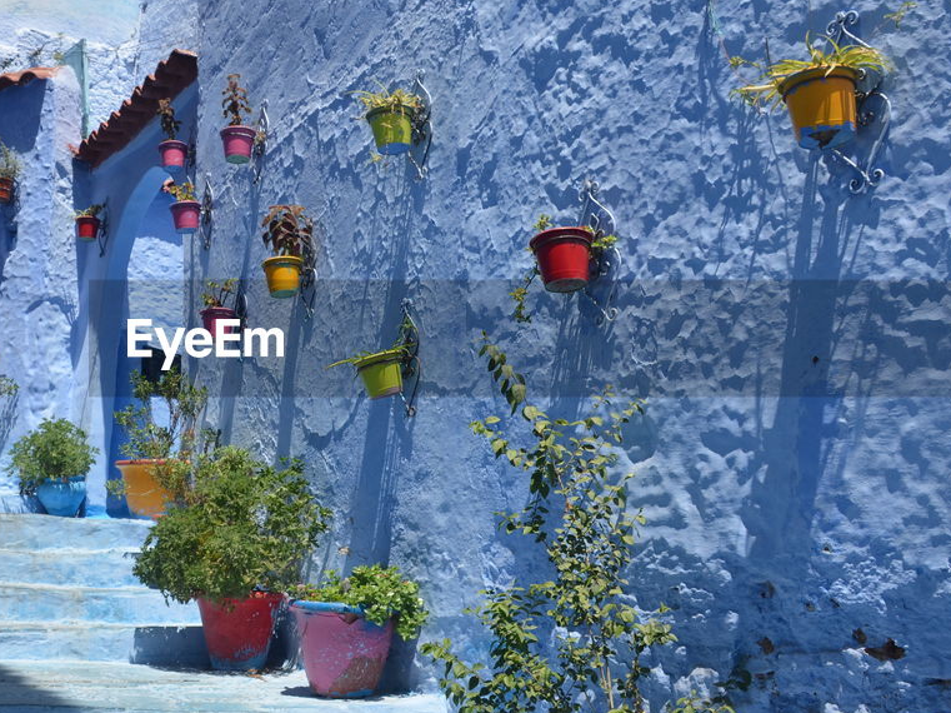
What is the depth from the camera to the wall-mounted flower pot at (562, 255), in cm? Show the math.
Edges: (562, 226), (562, 293)
Actual size across the line of sight ≈ 26.0 cm
Size in the image = 293 − 226 = 67 px
Focal length ≈ 1310 px
Distance = focal length × actual size / size in the image = 1310 × 26.0 / 67 = 508.4 cm
